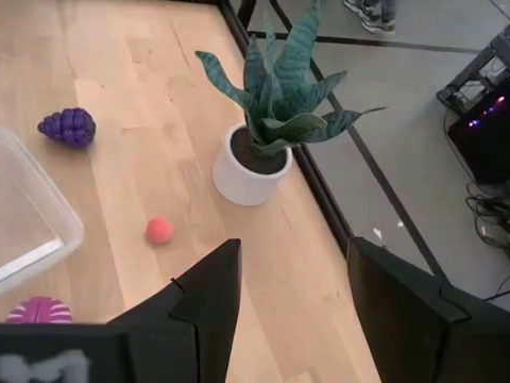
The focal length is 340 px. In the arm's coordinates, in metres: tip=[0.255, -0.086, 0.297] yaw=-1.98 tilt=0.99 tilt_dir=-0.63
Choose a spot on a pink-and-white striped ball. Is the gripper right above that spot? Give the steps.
Pink-and-white striped ball: at (43, 309)
Going straight down, the gripper lands at: (177, 369)
Error right in the picture ≈ -0.133 m
Error up in the picture ≈ 0.039 m
Picture right, in the arm's axes = (cos(yaw), sin(yaw)) = (cos(-1.98), sin(-1.98)) = (-0.398, -0.917)
Picture up, in the arm's axes = (-sin(yaw), cos(yaw)) = (0.917, -0.398)
Move = error right * picture right + error up * picture up = -0.133 * (-0.398, -0.917) + 0.039 * (0.917, -0.398) = (0.089, 0.106) m
New position = tip + move = (0.255, -0.086) + (0.089, 0.106) = (0.344, 0.020) m
Distance to move = sqrt(0.089^2 + 0.106^2) = 0.138 m
Lined up (within 0.02 m)? 0.138 >= 0.02, so no
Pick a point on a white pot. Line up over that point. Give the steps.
White pot: at (245, 186)
Going straight down, the gripper lands at: (177, 369)
Error right in the picture ≈ 0.054 m
Error up in the picture ≈ 0.213 m
Picture right, in the arm's axes = (cos(yaw), sin(yaw)) = (cos(-1.98), sin(-1.98)) = (-0.398, -0.917)
Picture up, in the arm's axes = (-sin(yaw), cos(yaw)) = (0.917, -0.398)
Move = error right * picture right + error up * picture up = 0.054 * (-0.398, -0.917) + 0.213 * (0.917, -0.398) = (0.174, -0.134) m
New position = tip + move = (0.255, -0.086) + (0.174, -0.134) = (0.429, -0.220) m
Distance to move = sqrt(0.174^2 + (-0.134)^2) = 0.220 m
Lined up before the move (within 0.02 m)? 0.220 >= 0.02, so no
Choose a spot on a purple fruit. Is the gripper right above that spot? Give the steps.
Purple fruit: at (69, 127)
Going straight down, the gripper lands at: (177, 369)
Error right in the picture ≈ -0.170 m
Error up in the picture ≈ 0.250 m
Picture right, in the arm's axes = (cos(yaw), sin(yaw)) = (cos(-1.98), sin(-1.98)) = (-0.398, -0.917)
Picture up, in the arm's axes = (-sin(yaw), cos(yaw)) = (0.917, -0.398)
Move = error right * picture right + error up * picture up = -0.170 * (-0.398, -0.917) + 0.250 * (0.917, -0.398) = (0.297, 0.056) m
New position = tip + move = (0.255, -0.086) + (0.297, 0.056) = (0.552, -0.030) m
Distance to move = sqrt(0.297^2 + 0.056^2) = 0.302 m
Lined up (within 0.02 m)? 0.302 >= 0.02, so no
